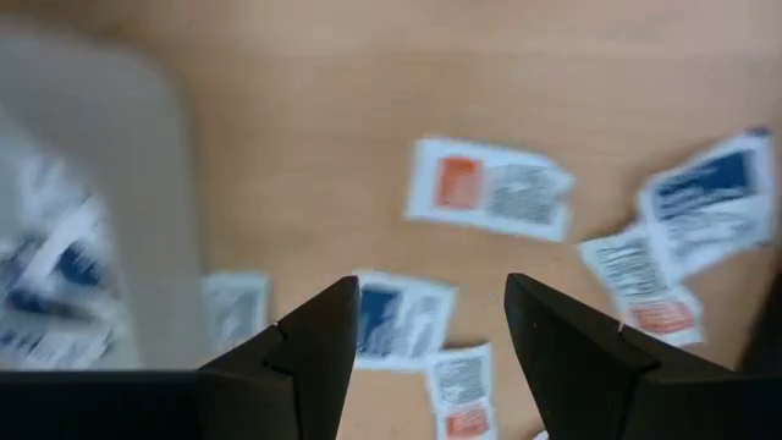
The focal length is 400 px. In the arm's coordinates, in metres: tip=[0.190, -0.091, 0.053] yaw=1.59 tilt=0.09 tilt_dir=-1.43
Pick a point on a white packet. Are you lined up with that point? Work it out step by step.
White packet: pixel (490, 187)
Spot straight below the gripper: (431, 218)
Offset right in the image: about 0.023 m
Offset up in the image: about 0.014 m
Image right, in the arm's axes = (cos(yaw), sin(yaw)) = (cos(1.59), sin(1.59)) = (-0.019, 1.000)
Image up, in the arm's axes = (-sin(yaw), cos(yaw)) = (-1.000, -0.019)
Move = offset right * image right + offset up * image up = 0.023 * (-0.019, 1.000) + 0.014 * (-1.000, -0.019) = (-0.014, 0.023) m
New position = tip + move = (0.190, -0.091) + (-0.014, 0.023) = (0.176, -0.068) m
Distance to move = sqrt((-0.014)^2 + 0.023^2) = 0.027 m
Lined up (within 0.02 m)? 0.027 >= 0.02, so no
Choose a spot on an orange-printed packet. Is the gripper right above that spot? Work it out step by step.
Orange-printed packet: pixel (657, 307)
Spot straight below the gripper: (431, 218)
Offset right in the image: about 0.098 m
Offset up in the image: about -0.037 m
Image right, in the arm's axes = (cos(yaw), sin(yaw)) = (cos(1.59), sin(1.59)) = (-0.019, 1.000)
Image up, in the arm's axes = (-sin(yaw), cos(yaw)) = (-1.000, -0.019)
Move = offset right * image right + offset up * image up = 0.098 * (-0.019, 1.000) + (-0.037) * (-1.000, -0.019) = (0.035, 0.099) m
New position = tip + move = (0.190, -0.091) + (0.035, 0.099) = (0.225, 0.008) m
Distance to move = sqrt(0.035^2 + 0.099^2) = 0.105 m
Lined up (within 0.02 m)? 0.105 >= 0.02, so no
